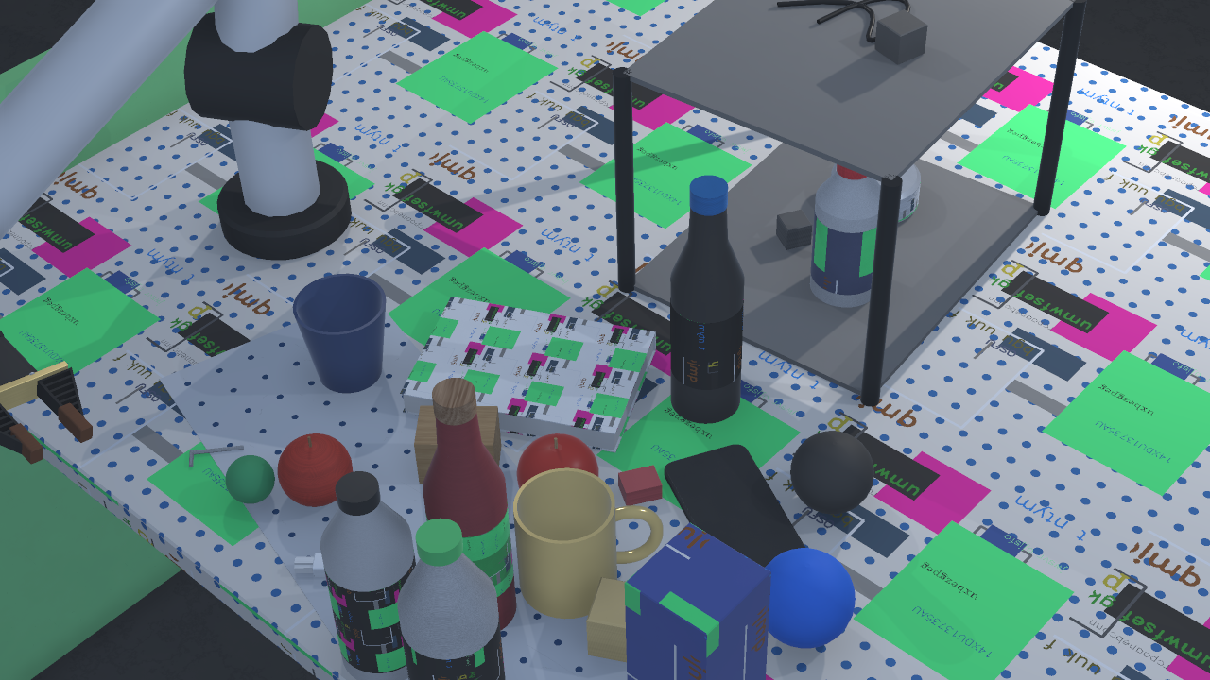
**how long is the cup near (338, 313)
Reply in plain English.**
Probably 0.3 ft.

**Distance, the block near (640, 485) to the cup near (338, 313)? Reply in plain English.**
~1.1 ft

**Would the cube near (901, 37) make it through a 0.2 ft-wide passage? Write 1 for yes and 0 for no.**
1

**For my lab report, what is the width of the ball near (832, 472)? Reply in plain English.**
It's about 0.2 ft across.

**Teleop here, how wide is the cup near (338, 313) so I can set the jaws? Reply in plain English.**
0.2 ft, roughly.

